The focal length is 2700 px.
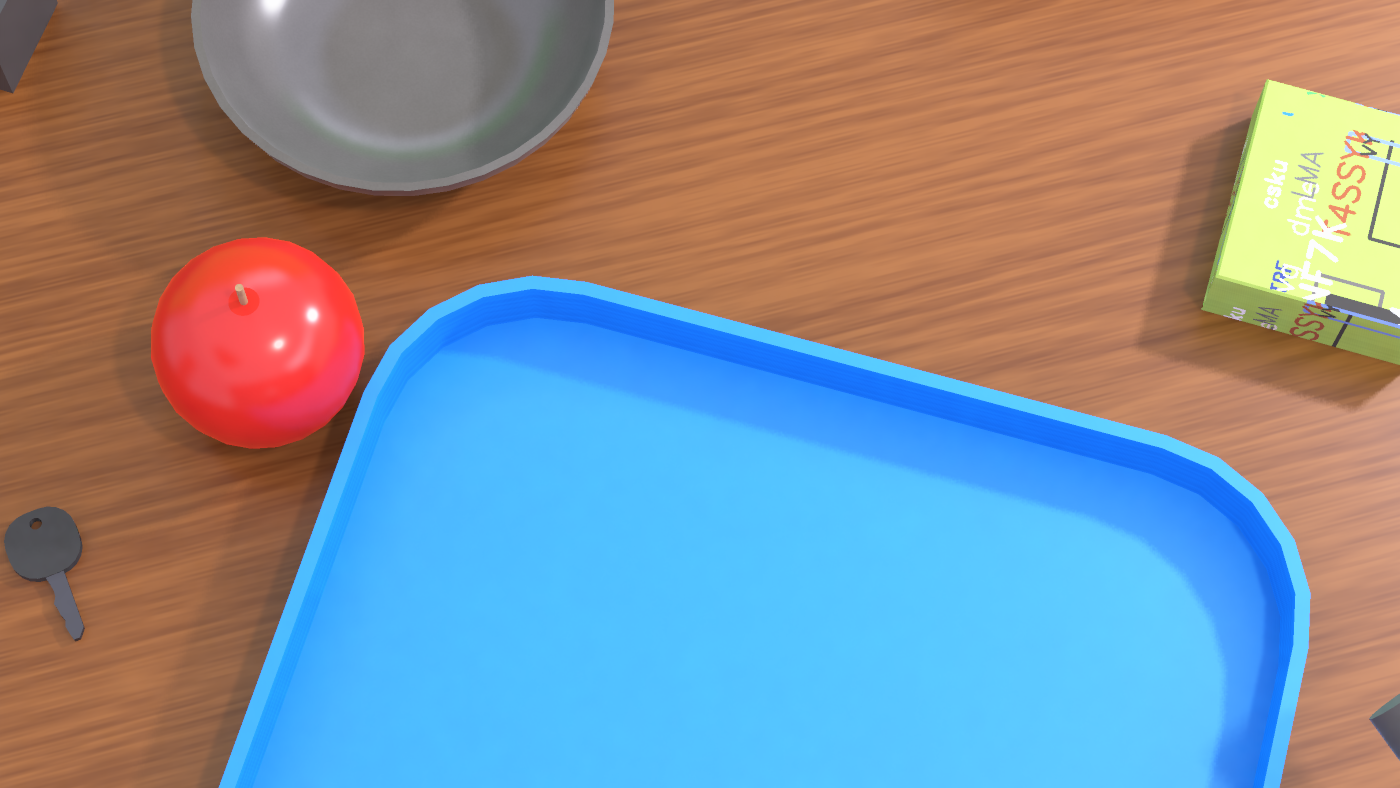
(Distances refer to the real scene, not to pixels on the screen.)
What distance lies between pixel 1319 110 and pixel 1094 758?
23.4 cm

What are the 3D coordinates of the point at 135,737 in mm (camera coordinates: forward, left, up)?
(845, 177, -107)

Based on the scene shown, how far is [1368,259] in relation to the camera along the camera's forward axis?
88.4 cm

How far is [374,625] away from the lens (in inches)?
33.73

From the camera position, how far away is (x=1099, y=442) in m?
0.87

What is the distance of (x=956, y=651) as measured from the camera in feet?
2.81

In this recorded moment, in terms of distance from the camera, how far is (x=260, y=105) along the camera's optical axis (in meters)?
0.92

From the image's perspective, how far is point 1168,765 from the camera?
0.84m

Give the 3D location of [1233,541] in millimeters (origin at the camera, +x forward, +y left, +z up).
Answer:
(871, -172, -48)

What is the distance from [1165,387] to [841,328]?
10.9 centimetres

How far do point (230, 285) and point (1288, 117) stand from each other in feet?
1.16

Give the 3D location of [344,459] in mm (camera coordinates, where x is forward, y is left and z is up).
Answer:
(855, 112, -21)

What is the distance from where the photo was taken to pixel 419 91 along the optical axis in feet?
3.06

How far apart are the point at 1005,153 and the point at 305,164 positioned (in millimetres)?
238

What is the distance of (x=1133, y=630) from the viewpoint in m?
0.86

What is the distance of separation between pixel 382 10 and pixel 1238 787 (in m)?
0.39

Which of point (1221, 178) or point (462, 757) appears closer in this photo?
point (462, 757)

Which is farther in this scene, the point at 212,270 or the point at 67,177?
the point at 67,177

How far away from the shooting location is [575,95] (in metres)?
0.89

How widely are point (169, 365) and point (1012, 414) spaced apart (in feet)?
0.88
